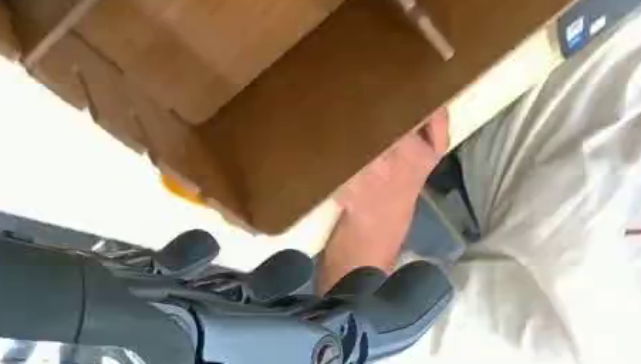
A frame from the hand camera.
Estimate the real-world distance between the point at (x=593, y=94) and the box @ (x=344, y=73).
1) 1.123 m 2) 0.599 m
2) 0.599 m
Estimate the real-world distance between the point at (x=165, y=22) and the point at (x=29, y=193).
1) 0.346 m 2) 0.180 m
2) 0.180 m
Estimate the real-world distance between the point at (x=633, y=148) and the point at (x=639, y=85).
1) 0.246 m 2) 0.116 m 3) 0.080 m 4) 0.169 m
3) 0.080 m
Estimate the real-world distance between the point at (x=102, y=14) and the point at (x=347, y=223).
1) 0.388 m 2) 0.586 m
1) 0.388 m
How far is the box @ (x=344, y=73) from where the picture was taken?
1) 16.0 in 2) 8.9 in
2) 8.9 in
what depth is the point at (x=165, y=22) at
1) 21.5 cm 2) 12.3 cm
1) 21.5 cm
